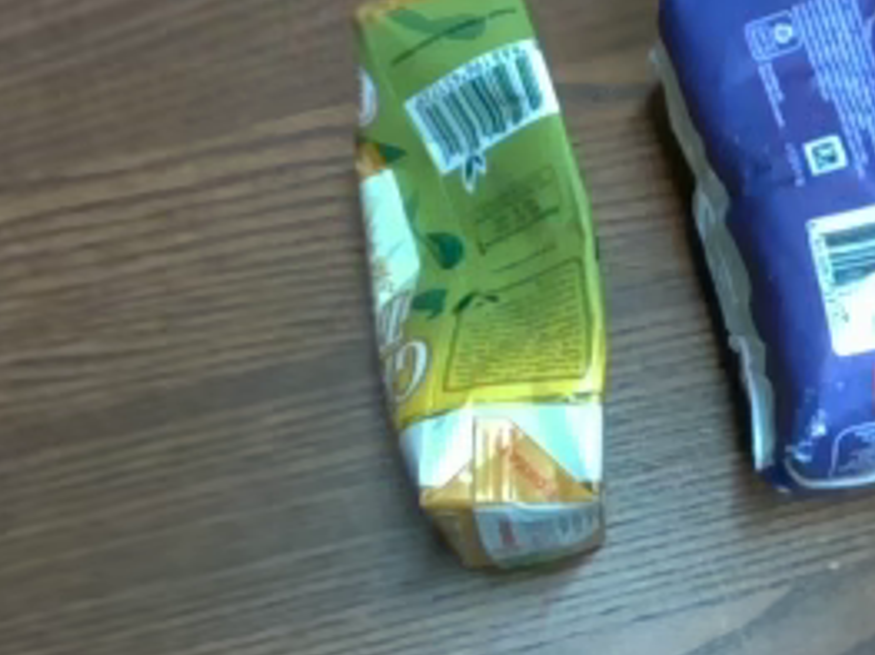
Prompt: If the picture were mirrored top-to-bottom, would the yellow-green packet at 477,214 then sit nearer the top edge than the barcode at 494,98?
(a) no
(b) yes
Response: b

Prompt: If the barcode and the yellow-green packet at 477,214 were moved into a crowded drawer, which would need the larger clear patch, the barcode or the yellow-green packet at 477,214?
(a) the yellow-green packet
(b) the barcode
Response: a

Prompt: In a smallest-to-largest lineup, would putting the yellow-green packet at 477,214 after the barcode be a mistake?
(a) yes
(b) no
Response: b

